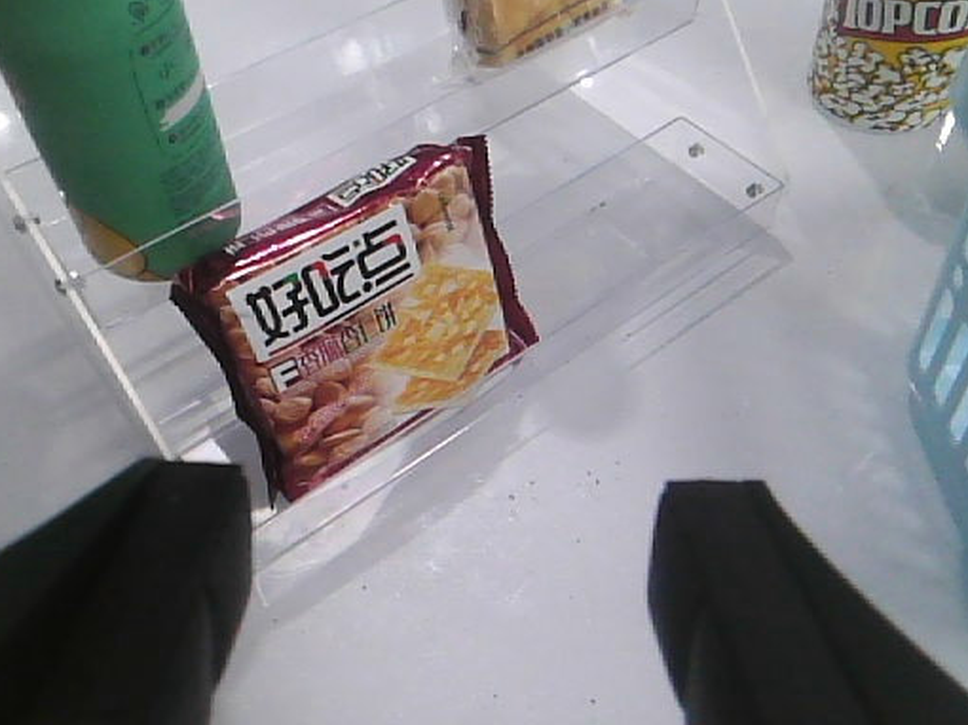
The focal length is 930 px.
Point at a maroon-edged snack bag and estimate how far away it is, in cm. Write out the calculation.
Pixel: (359, 314)
Edges: (230, 387), (499, 245)
Span in the image = sqrt((499 - 230)**2 + (387 - 245)**2) = 304 px
True span ~ 13.4 cm
Distance from the camera = focal length * true span / span in the image = 930 * 13.4 / 304 = 41.0 cm
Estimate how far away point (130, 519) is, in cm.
10.0
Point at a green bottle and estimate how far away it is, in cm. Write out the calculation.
Pixel: (80, 14)
Edges: (19, 107), (196, 52)
Span in the image = sqrt((196 - 19)**2 + (107 - 52)**2) = 185 px
True span ~ 6.3 cm
Distance from the camera = focal length * true span / span in the image = 930 * 6.3 / 185 = 31.7 cm
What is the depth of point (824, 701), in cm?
7.7
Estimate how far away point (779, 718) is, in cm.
7.5
